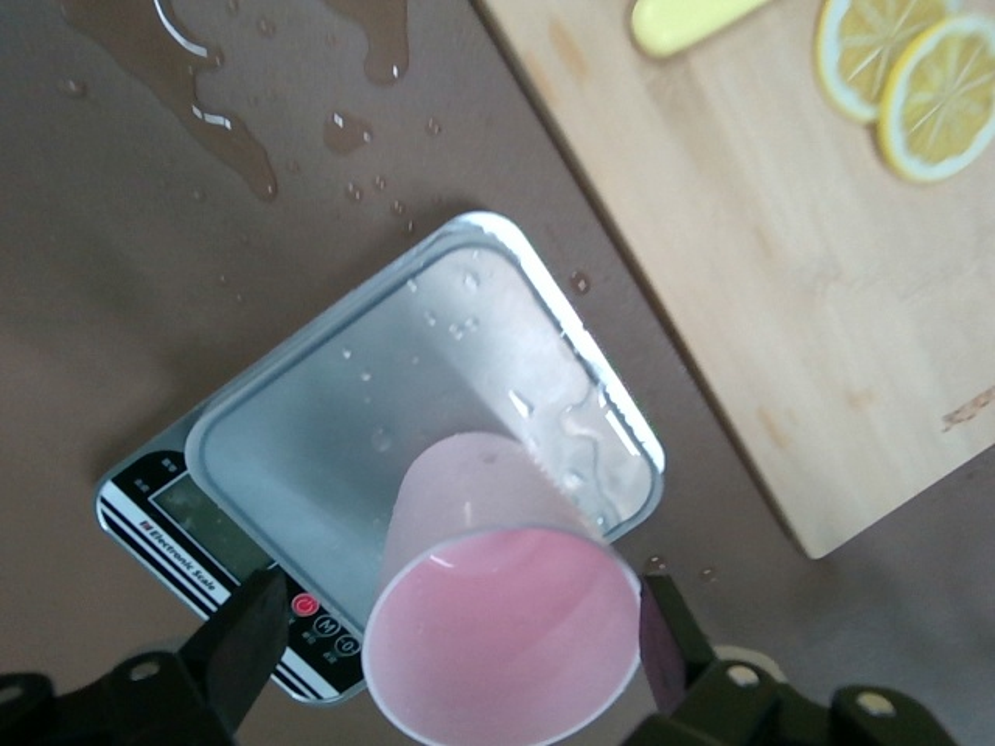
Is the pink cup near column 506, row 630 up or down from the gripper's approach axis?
down
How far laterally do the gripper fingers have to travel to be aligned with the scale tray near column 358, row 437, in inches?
left by 1.7 in
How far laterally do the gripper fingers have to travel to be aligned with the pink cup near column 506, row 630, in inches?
right by 0.5 in
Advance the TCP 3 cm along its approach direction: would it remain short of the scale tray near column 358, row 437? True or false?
true
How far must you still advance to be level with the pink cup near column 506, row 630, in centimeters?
~3.1 cm
